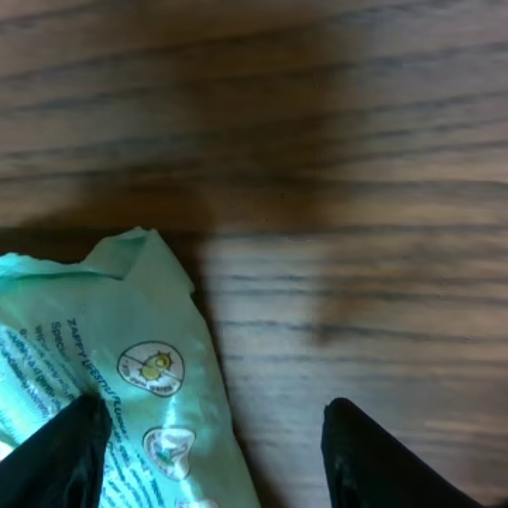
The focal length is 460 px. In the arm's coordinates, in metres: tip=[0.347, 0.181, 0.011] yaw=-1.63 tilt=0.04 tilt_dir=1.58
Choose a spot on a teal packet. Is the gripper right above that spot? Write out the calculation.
Teal packet: at (16, 332)
Where the gripper would land: (218, 397)
Gap right in the image ~ -0.039 m
Gap up in the image ~ 0.020 m
Image right, in the arm's axes = (cos(yaw), sin(yaw)) = (cos(-1.63), sin(-1.63)) = (-0.059, -0.998)
Image up, in the arm's axes = (-sin(yaw), cos(yaw)) = (0.998, -0.059)
Move = gap right * image right + gap up * image up = -0.039 * (-0.059, -0.998) + 0.020 * (0.998, -0.059) = (0.022, 0.038) m
Target = tip + move = (0.347, 0.181) + (0.022, 0.038) = (0.369, 0.219) m
Length of the move = sqrt(0.022**2 + 0.038**2) = 0.044 m
Lined up (within 0.02 m)? 0.044 >= 0.02, so no
